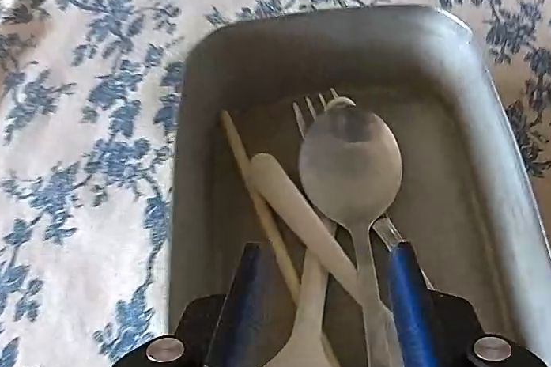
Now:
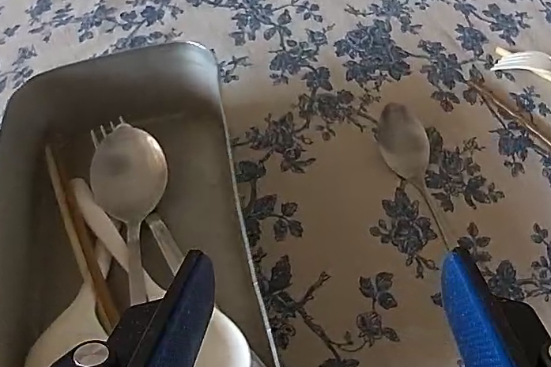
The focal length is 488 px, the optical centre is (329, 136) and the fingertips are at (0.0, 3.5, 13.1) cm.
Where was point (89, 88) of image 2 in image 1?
[291, 50]
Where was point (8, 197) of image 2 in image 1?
[194, 191]
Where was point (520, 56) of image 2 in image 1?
out of view
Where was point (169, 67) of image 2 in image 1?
[397, 35]
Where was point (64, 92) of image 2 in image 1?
[256, 52]
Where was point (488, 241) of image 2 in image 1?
out of view
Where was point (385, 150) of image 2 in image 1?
out of view
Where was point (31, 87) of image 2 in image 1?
[216, 39]
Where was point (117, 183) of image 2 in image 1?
[341, 178]
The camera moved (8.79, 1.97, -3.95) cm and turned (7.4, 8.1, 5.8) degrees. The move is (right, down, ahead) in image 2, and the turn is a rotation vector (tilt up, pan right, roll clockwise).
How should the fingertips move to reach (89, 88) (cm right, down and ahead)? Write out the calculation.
In image 1: (291, 50)
Lens distortion: too large to triangulate
Depth by eye ≈ 25.6 cm
Right of the camera ≈ -13.9 cm
Down from the camera ≈ -2.8 cm
From the fingertips = (right, down, depth) - fingertips = (-13.9, -2.8, 25.6) - (0.0, 3.5, 13.1) = (-13.9, -6.3, 12.5) cm
Would the fingertips close on that exact spot? no
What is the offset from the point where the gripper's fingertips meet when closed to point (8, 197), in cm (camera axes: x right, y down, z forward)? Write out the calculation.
In image 1: (194, 191)
Lens distortion: too large to triangulate
Depth by eye ≈ 20.2 cm
Right of the camera ≈ -15.9 cm
Down from the camera ≈ 3.0 cm
From the fingertips = (right, down, depth) - fingertips = (-15.9, 3.0, 20.2) - (0.0, 3.5, 13.1) = (-15.9, -0.5, 7.1) cm
Would the fingertips close on that exact spot? no
